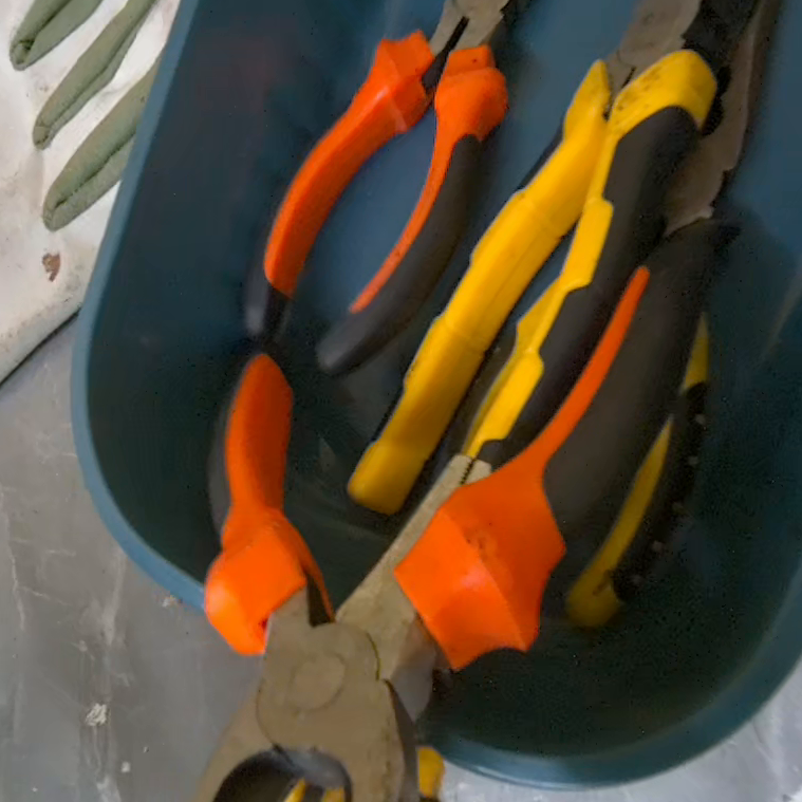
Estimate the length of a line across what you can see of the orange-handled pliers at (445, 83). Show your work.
Real size ≈ 4.1 cm
Edges: (376, 49), (504, 113)
Apparent size = sqrt((504 - 376)^2 + (113 - 49)^2) = 143 px
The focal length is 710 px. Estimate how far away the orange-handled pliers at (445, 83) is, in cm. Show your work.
Depth = focal length * real size / apparent size = 710 * 4.1 / 143 = 20.4 cm
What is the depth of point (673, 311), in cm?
13.7
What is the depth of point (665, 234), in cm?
16.1
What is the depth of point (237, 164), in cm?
19.2
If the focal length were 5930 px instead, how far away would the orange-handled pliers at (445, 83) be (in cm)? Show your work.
Depth = focal length * real size / apparent size = 5930 * 4.1 / 143 = 170.0 cm
